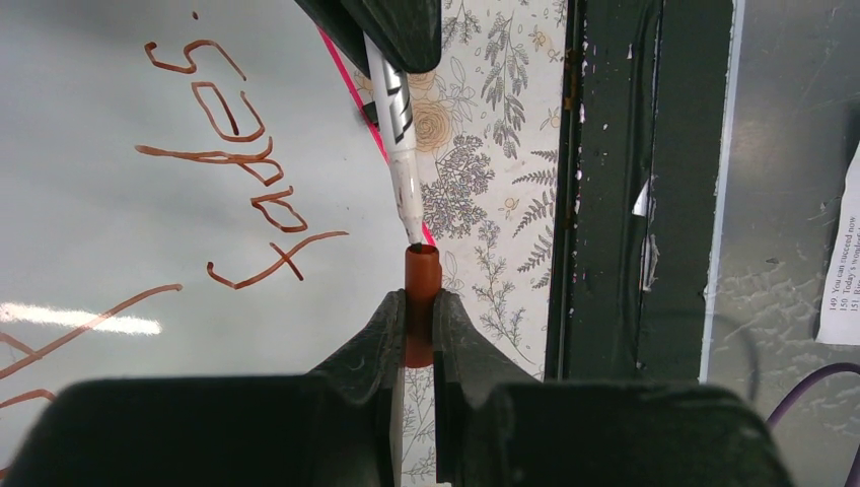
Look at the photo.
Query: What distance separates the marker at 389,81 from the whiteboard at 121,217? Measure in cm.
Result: The marker at 389,81 and the whiteboard at 121,217 sit about 14.8 centimeters from each other.
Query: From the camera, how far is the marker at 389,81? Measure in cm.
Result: In this image, the depth of the marker at 389,81 is roughly 12.0 centimeters.
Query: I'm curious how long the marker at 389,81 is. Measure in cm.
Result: Taking its longest dimension, the marker at 389,81 measures about 5.4 centimeters.
